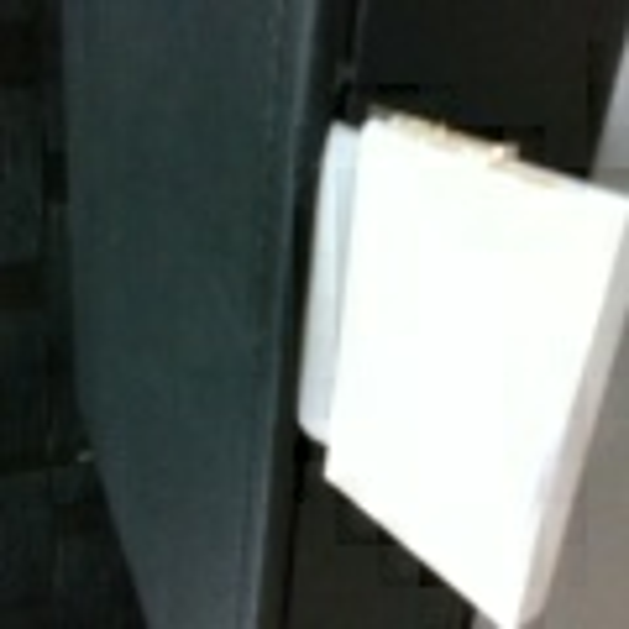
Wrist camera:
Point to the white block, then give the depth in m. Don't guess: give "None" if it isn't shown.
Answer: <458, 369>, 0.08 m
Could you tell me how far apart the spot at pixel <28, 222> and the spot at pixel <469, 91> really are? I need it in m. Answer in a sentence.
Answer: The distance from the spot at pixel <28, 222> to the spot at pixel <469, 91> is 0.35 m.
How far is it from the spot at pixel <395, 123> over to the spot at pixel <395, 306>? I need it in m. Answer in a sentence.
Answer: The segment joining the spot at pixel <395, 123> and the spot at pixel <395, 306> has a length of 0.02 m.
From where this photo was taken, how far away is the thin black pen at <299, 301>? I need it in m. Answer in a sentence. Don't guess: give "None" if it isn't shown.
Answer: None
